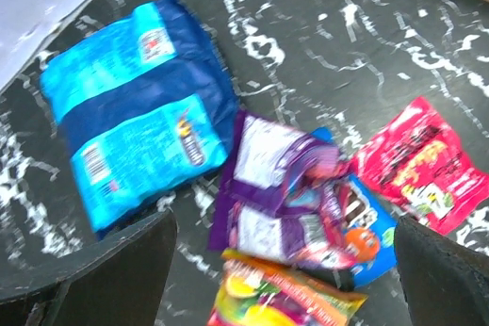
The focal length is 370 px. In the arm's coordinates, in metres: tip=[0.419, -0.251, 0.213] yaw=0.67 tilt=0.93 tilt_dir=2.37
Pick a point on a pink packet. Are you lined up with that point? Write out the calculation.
Pink packet: pixel (416, 163)
Going straight down, the gripper lands at: (316, 208)
Offset right in the picture ≈ 0.082 m
Offset up in the picture ≈ 0.037 m
Picture right, in the arm's axes = (cos(yaw), sin(yaw)) = (cos(0.67), sin(0.67)) = (0.784, 0.621)
Picture up, in the arm's axes = (-sin(yaw), cos(yaw)) = (-0.621, 0.784)
Move = offset right · picture right + offset up · picture up = 0.082 · (0.784, 0.621) + 0.037 · (-0.621, 0.784) = (0.041, 0.080) m
Target = tip + move = (0.419, -0.251) + (0.041, 0.080) = (0.460, -0.171) m
Distance to move = √(0.041² + 0.080²) = 0.090 m
Lined up (within 0.02 m)? 0.090 ≥ 0.02, so no
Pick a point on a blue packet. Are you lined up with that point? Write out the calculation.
Blue packet: pixel (141, 97)
Going straight down, the gripper lands at: (316, 208)
Offset right in the picture ≈ -0.161 m
Offset up in the picture ≈ 0.098 m
Picture right, in the arm's axes = (cos(yaw), sin(yaw)) = (cos(0.67), sin(0.67)) = (0.784, 0.621)
Picture up, in the arm's axes = (-sin(yaw), cos(yaw)) = (-0.621, 0.784)
Move = offset right · picture right + offset up · picture up = -0.161 · (0.784, 0.621) + 0.098 · (-0.621, 0.784) = (-0.187, -0.023) m
Target = tip + move = (0.419, -0.251) + (-0.187, -0.023) = (0.232, -0.274) m
Distance to move = √((-0.187)² + (-0.023)²) = 0.188 m
Lined up (within 0.02 m)? 0.188 ≥ 0.02, so no
